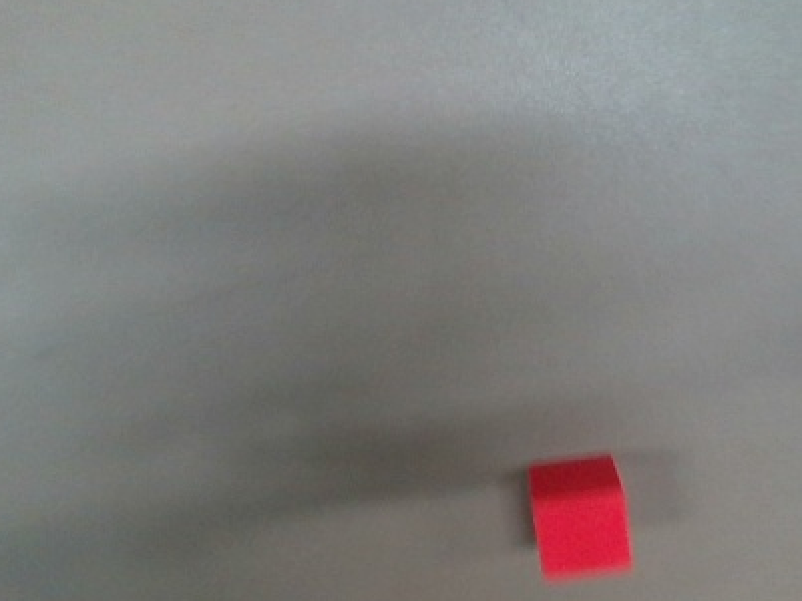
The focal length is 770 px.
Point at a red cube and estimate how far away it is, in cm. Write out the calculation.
Pixel: (580, 516)
Endpoints: (573, 458), (588, 577)
Size in the image = √((588 - 573)² + (577 - 458)²) = 120 px
True size ≈ 4.8 cm
Depth = focal length × true size / size in the image = 770 × 4.8 / 120 = 30.8 cm
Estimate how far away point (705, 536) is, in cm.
33.5
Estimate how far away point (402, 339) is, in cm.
31.0
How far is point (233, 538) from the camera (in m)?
0.339
